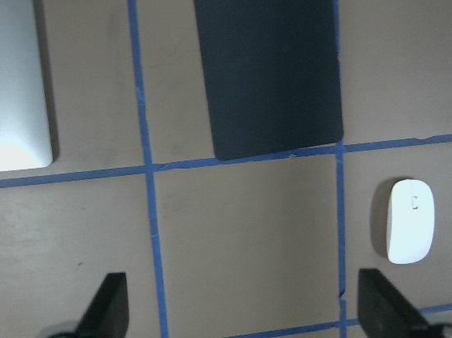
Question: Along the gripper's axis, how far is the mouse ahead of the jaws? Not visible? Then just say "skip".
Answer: ~0.299 metres

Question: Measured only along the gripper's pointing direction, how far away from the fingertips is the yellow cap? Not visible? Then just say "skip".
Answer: skip

